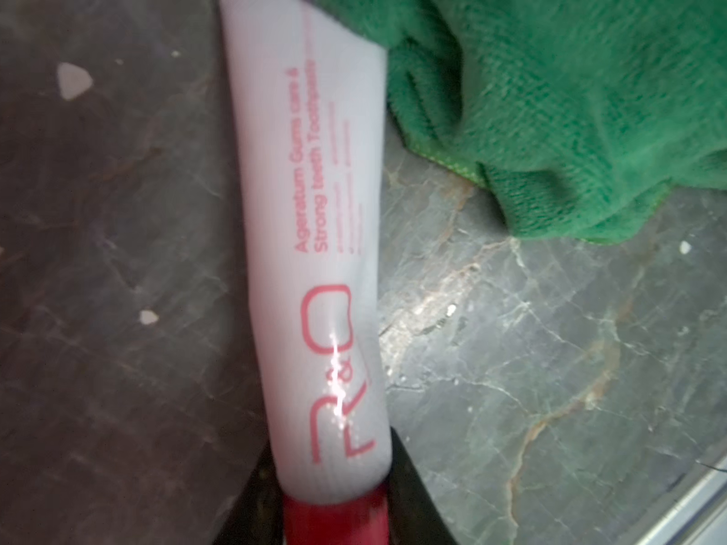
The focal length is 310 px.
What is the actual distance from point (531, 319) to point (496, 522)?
0.072 m

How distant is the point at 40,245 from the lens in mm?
75

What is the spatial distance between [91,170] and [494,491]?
16.5cm

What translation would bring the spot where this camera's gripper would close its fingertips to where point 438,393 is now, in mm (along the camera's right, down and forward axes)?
(35, -10, 15)

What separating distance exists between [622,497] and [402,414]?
10.2 centimetres

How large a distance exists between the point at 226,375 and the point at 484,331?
0.088 m

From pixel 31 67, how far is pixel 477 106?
0.116 metres

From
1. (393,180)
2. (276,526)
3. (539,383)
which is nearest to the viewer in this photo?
(276,526)

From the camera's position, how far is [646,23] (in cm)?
6.9

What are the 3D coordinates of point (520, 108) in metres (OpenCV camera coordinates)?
(0.036, -0.036, 0.075)

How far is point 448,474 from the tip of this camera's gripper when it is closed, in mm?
47

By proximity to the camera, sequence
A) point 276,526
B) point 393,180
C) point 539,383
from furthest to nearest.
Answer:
1. point 539,383
2. point 393,180
3. point 276,526

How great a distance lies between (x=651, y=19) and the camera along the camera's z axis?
0.226 feet

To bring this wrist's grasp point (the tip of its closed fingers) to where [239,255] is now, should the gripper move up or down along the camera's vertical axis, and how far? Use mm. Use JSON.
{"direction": "up", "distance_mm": 54}

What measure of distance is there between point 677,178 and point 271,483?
13.9 cm

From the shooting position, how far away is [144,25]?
78 mm

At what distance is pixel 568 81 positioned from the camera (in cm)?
7.4

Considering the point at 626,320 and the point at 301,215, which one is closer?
the point at 301,215

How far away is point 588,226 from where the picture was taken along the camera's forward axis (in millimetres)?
98

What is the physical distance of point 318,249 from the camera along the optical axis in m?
0.075

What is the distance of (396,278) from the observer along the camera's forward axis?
0.103 m

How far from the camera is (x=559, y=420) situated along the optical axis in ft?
0.406

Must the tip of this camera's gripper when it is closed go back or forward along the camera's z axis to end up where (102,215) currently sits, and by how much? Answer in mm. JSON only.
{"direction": "back", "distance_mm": 17}

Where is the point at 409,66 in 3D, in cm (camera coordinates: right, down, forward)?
(1.2, -5.5, 8.8)

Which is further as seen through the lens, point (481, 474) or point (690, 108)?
point (481, 474)

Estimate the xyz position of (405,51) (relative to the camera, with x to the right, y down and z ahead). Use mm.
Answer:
(11, -58, 87)

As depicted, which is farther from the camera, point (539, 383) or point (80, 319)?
point (539, 383)
